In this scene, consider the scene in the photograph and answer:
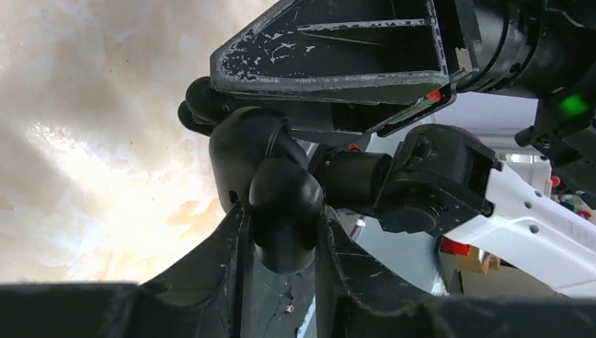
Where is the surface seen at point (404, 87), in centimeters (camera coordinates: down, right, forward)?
(-2.8, 3.7, 13.9)

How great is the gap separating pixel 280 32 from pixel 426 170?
0.707 ft

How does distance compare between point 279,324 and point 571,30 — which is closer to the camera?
point 571,30

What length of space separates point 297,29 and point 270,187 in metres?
0.058

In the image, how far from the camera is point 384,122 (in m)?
0.178

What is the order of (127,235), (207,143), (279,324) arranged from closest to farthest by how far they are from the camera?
(127,235)
(207,143)
(279,324)

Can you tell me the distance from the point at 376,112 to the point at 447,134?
7.05 inches

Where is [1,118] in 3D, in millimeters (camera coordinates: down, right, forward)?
(-24, -139, 179)

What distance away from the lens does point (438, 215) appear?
1.042 ft

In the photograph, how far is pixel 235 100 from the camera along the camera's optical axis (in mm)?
157

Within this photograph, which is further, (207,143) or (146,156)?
(207,143)

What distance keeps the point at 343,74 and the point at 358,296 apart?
0.089 metres

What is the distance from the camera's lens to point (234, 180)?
131 millimetres

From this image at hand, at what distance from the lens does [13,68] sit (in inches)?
7.14

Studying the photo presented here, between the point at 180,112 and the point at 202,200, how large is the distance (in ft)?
0.452

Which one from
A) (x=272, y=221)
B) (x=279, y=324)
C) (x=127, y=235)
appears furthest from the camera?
(x=279, y=324)

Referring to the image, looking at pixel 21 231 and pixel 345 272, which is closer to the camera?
pixel 345 272

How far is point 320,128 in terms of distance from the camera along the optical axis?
17.5cm

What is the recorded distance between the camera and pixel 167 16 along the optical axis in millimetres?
249

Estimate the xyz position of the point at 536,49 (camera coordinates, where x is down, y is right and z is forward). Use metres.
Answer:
(-0.056, 0.112, 0.189)

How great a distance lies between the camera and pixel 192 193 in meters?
0.279

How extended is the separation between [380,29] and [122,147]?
164 millimetres

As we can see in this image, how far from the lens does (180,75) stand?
262 mm
